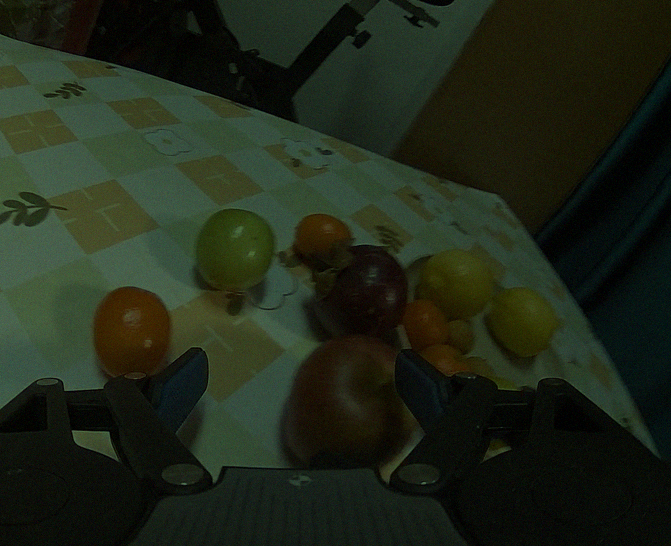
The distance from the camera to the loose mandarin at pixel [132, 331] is 14.9 cm.
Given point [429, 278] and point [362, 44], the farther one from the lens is point [362, 44].
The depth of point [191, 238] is 24.7 cm.
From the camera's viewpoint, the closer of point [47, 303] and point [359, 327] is point [47, 303].
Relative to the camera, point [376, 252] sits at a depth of 23.6 cm.
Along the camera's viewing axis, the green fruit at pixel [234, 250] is 20.8 cm out.
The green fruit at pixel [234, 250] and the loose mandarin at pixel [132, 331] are 7.5 cm apart.
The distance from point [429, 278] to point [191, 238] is 17.1 cm.
